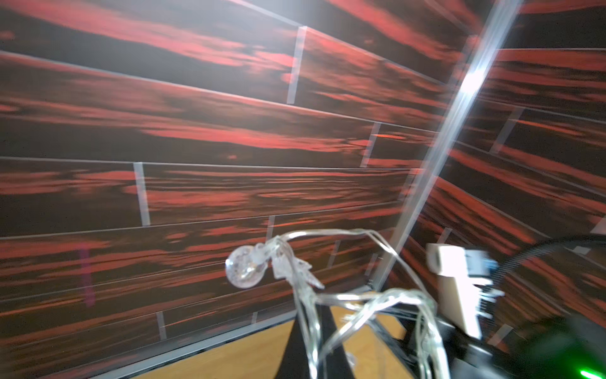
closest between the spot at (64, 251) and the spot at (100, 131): The spot at (100, 131)
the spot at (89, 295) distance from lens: 0.362 meters
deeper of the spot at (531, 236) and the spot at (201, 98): The spot at (531, 236)
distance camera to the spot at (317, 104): 0.388 meters
